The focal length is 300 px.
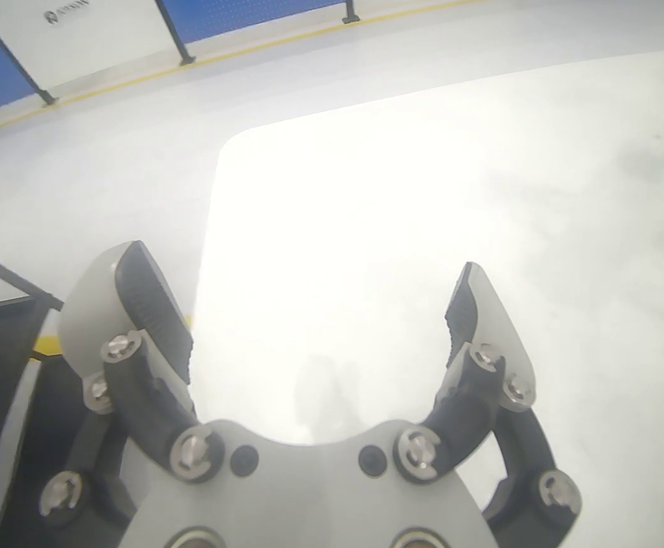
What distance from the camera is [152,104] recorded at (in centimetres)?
222.8

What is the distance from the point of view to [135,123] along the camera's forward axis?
6.921 feet

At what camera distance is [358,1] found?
2312 millimetres

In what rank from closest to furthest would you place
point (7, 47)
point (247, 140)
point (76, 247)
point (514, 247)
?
1. point (514, 247)
2. point (247, 140)
3. point (76, 247)
4. point (7, 47)

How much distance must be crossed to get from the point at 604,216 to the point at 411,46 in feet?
7.890

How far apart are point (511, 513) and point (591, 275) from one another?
0.840 feet

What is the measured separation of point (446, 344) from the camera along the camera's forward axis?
0.240m

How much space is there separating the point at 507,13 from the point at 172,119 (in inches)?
105.23

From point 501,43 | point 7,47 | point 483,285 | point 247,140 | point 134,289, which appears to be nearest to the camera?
point 134,289

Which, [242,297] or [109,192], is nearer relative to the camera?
[242,297]

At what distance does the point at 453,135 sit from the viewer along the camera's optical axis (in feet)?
1.203

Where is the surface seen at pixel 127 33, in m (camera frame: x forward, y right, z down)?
(2.268, -1.770, -2.074)

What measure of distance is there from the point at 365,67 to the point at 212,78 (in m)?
1.261

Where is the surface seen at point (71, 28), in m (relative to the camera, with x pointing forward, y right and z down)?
(2.166, -2.244, -2.105)

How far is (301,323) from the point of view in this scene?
267 millimetres

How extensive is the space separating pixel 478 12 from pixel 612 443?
10.234 ft

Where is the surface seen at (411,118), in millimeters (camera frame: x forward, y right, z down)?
(399, 109, -211)

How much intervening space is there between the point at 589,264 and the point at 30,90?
4250mm

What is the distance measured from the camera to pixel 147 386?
70 mm

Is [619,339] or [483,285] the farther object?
[619,339]

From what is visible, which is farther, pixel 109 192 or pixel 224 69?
pixel 224 69

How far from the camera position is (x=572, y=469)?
188 millimetres

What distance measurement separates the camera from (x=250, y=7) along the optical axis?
222.0 cm
